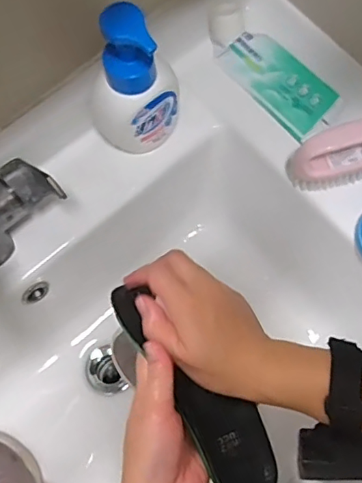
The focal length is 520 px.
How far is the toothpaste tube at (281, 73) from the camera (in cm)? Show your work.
Opposite edges: (210, 13), (324, 120)
Real size ≈ 16.6 cm
Apparent size = √((324 − 210)² + (120 − 13)²) = 156 px
Distance = focal length × real size / apparent size = 520 × 16.6 / 156 = 55.3 cm
